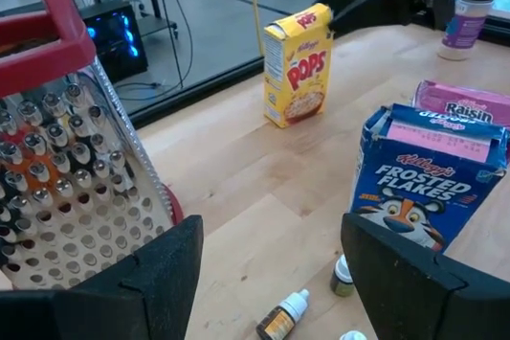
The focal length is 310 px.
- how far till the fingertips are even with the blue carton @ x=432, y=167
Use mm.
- 81mm
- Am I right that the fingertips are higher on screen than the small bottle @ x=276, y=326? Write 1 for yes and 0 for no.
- 1
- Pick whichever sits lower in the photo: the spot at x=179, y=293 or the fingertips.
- the spot at x=179, y=293
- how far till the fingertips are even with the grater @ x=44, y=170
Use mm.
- 75mm
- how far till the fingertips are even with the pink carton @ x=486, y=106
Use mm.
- 117mm
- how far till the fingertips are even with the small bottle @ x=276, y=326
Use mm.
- 68mm
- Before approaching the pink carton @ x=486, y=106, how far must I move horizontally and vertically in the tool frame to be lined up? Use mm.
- right 157mm, up 25mm
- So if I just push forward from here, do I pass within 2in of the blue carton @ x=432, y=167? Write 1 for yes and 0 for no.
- 0
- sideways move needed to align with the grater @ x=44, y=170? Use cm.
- left 12.8cm
